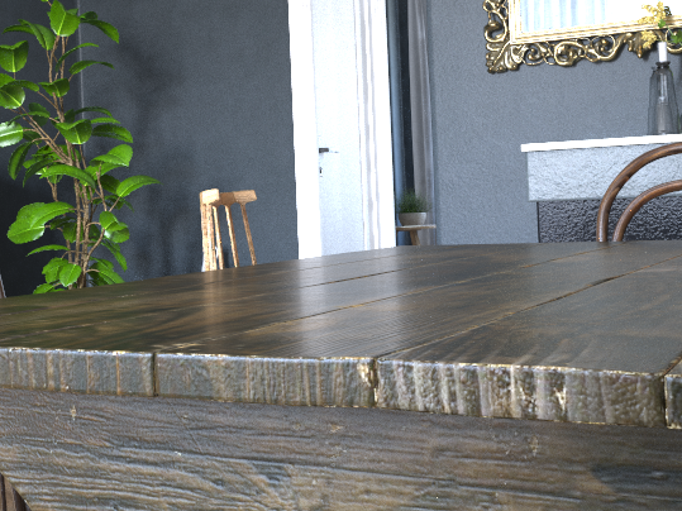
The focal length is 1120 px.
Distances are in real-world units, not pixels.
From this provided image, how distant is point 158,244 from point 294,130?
1036 mm

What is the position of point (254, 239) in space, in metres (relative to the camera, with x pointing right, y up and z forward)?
(-0.44, 0.08, 5.77)

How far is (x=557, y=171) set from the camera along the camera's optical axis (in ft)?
10.9

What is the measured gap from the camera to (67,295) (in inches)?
50.8

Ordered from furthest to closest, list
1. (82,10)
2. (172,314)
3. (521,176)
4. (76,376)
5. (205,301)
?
(82,10), (521,176), (205,301), (172,314), (76,376)

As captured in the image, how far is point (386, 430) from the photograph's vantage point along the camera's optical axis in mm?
862

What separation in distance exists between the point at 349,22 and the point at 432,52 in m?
2.17

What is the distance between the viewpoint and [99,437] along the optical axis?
981 mm

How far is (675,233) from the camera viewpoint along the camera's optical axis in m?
3.21

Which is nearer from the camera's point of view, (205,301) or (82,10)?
(205,301)

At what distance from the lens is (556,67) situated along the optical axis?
12.8 ft

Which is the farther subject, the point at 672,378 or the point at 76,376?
the point at 76,376

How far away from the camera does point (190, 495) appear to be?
0.94 m

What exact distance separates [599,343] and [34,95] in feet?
18.1

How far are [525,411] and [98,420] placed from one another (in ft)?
1.55

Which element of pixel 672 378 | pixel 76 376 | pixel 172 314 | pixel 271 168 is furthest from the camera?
pixel 271 168

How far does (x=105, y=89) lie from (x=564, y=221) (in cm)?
350

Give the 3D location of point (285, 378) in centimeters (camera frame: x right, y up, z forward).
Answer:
(-3, -8, 70)

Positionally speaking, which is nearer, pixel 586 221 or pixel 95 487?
pixel 95 487

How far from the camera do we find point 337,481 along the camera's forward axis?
0.88 metres

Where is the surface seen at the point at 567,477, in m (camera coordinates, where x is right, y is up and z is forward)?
(0.16, -0.15, 0.81)

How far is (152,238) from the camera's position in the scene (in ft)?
19.8

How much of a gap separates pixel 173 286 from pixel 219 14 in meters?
4.61
